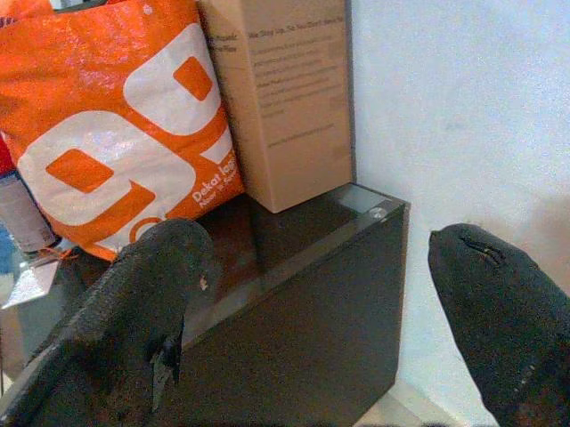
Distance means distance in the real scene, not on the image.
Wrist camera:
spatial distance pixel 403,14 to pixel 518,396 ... 521 mm
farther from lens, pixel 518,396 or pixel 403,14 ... Pixel 403,14
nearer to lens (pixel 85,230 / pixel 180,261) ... Pixel 180,261
